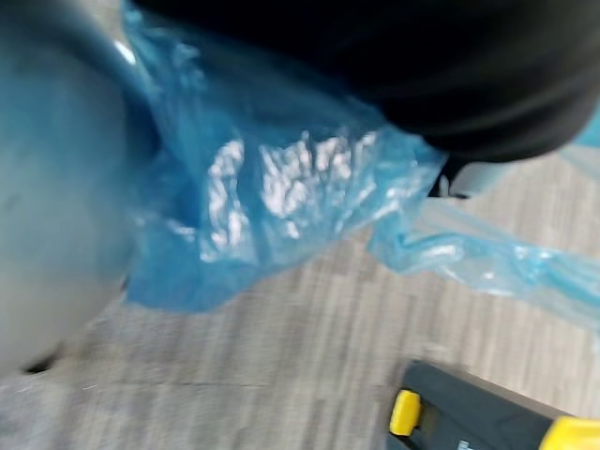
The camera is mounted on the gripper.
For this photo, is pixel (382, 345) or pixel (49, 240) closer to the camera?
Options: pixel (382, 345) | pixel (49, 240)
pixel (49, 240)
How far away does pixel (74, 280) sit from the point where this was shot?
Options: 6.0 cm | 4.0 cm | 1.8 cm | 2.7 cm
6.0 cm
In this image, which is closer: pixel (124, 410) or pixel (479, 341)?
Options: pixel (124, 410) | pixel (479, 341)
pixel (124, 410)
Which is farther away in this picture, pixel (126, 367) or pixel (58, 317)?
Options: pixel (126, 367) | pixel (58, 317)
pixel (126, 367)
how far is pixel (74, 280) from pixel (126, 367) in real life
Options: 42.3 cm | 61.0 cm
61.0 cm
